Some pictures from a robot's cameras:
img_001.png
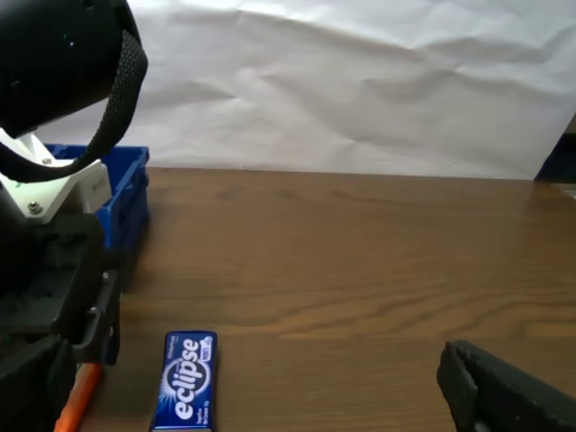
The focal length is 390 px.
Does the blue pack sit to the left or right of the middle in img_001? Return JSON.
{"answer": "left"}
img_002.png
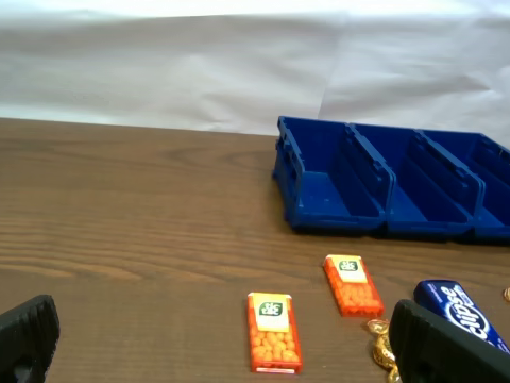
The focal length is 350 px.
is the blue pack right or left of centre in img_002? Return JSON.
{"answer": "right"}
